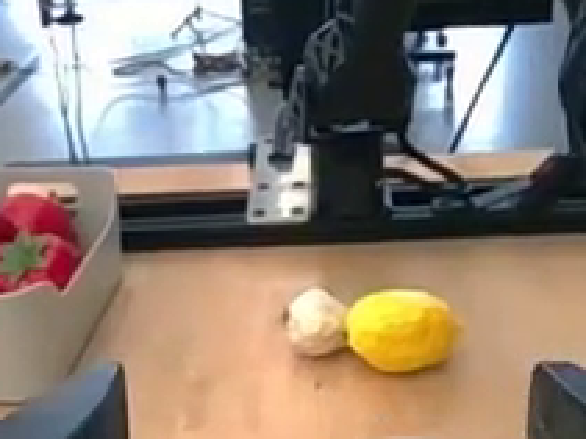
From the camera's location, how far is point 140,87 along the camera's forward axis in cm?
385.0

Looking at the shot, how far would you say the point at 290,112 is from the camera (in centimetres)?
69.9

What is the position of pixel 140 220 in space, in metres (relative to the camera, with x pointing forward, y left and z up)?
(0.740, 0.127, -0.002)

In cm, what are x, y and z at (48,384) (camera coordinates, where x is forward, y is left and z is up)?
(54.6, 15.1, -10.2)

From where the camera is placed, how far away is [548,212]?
27.86 inches

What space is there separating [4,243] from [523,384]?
345mm

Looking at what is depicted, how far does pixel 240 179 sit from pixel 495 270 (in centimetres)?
25.6

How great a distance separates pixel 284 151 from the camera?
80.8 cm

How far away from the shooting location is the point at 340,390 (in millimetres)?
540

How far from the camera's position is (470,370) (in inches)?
21.68

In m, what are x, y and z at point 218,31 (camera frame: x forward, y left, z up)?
(4.142, 0.347, 0.850)

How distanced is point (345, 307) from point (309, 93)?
157 millimetres

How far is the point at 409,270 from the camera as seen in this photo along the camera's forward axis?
670 millimetres

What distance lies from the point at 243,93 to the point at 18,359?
324.3 centimetres

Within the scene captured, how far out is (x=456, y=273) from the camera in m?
0.66

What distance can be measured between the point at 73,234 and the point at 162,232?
0.288 feet

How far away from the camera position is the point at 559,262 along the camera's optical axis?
2.183ft
